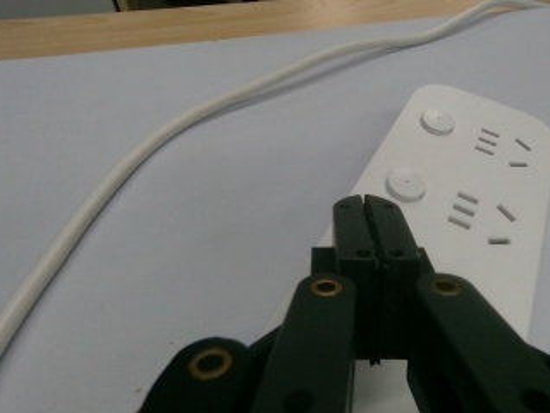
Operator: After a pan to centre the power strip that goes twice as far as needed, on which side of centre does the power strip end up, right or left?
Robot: Left
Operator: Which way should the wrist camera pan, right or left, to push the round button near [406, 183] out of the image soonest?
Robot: Left
